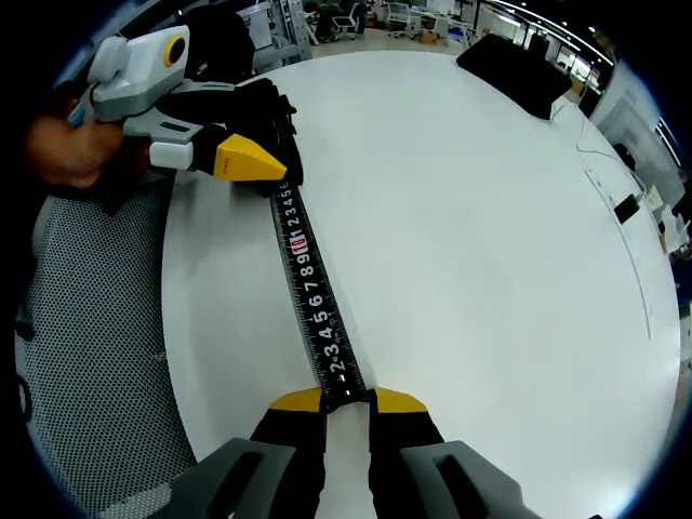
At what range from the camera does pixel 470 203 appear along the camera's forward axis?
0.164 meters

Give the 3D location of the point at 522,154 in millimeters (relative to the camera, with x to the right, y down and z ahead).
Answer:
(213, -147, 188)

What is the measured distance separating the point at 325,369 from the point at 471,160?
221 mm

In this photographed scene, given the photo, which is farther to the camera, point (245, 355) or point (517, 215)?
point (517, 215)

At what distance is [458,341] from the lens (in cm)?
13.1

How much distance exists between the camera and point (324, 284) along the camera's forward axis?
12.5 cm

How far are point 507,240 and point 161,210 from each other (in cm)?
34.4

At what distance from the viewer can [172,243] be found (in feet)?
0.559

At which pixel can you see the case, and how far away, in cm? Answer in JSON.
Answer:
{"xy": [264, 119], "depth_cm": 13.6}

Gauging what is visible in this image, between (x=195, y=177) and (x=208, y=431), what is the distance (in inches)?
9.78

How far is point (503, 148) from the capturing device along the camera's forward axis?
190mm

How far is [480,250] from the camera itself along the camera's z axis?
0.150 metres

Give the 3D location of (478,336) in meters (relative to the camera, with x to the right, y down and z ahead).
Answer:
(0.087, 0.041, 0.130)

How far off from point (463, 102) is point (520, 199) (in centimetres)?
18.2

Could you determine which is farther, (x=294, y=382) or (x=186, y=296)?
(x=186, y=296)

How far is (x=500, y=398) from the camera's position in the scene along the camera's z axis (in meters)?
0.114

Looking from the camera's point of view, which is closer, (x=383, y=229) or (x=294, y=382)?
(x=294, y=382)

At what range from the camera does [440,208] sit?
163 millimetres
